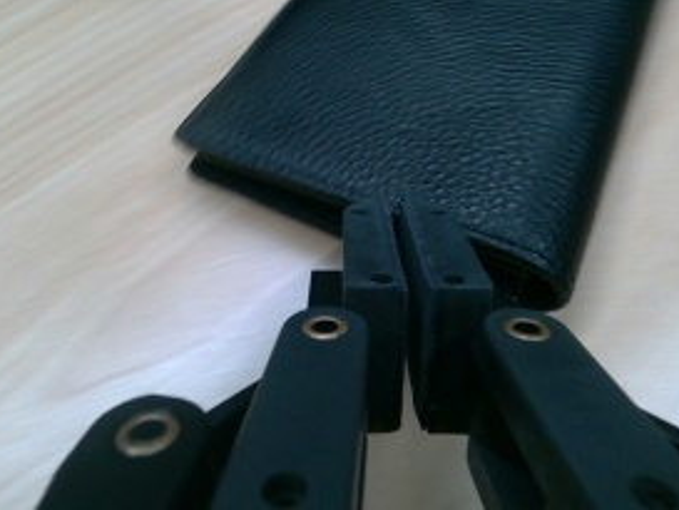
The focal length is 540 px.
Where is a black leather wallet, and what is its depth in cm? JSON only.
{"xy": [426, 85], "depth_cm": 12.3}
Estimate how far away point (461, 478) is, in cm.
10.0
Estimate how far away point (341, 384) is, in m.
0.059
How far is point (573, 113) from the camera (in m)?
0.112
